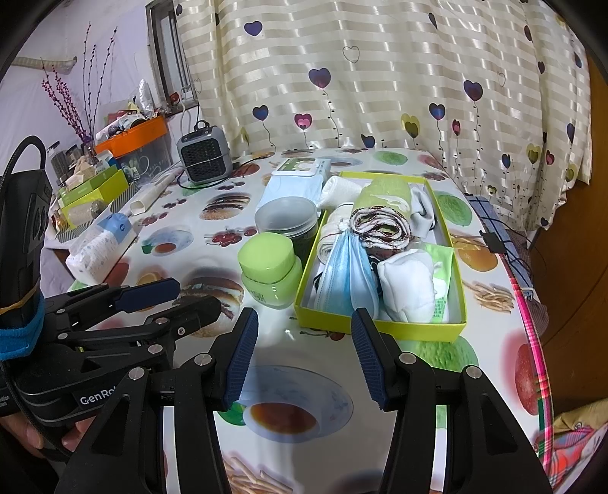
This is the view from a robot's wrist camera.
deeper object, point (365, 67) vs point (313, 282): Point (365, 67)
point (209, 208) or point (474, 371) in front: Point (474, 371)
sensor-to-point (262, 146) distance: 64.9 centimeters
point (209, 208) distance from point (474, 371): 44.8 centimeters
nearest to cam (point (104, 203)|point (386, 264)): Point (386, 264)
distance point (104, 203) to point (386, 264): 73.9 centimeters
